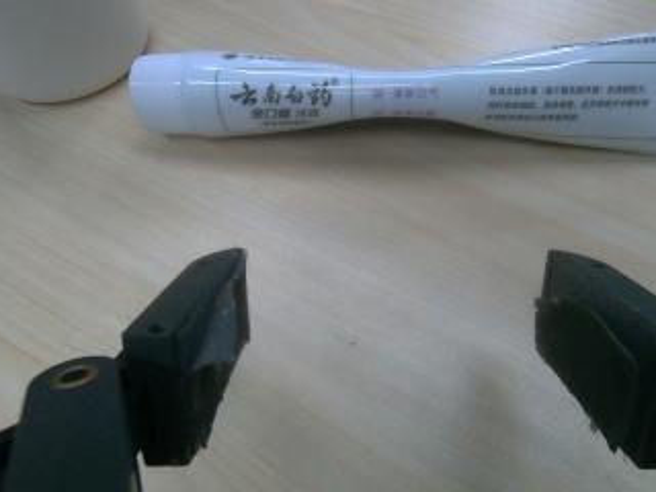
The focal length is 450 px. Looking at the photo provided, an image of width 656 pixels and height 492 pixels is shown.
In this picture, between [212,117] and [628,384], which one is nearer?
[628,384]

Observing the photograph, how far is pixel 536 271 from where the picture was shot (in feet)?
0.449

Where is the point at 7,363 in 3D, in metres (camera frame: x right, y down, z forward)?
(-0.093, 0.034, 0.133)

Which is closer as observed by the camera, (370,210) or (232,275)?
(232,275)

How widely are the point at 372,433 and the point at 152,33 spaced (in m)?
0.193

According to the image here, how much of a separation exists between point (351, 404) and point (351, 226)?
57 millimetres

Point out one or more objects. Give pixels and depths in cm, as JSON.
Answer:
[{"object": "toothpaste tube", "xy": [431, 97], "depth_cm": 13.9}, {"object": "cup", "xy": [42, 48], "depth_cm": 16.2}]

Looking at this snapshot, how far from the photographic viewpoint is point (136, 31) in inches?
7.35

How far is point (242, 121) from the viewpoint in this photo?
0.501 ft

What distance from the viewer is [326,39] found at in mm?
197

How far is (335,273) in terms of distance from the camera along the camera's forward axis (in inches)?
5.55

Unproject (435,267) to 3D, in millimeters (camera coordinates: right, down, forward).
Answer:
(34, 7, 140)

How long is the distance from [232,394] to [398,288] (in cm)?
5.7

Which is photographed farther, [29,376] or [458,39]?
[458,39]

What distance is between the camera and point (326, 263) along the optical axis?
0.143 metres

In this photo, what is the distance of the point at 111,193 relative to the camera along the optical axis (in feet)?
0.530

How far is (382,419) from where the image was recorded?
0.391 feet

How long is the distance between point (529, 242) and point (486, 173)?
0.099ft
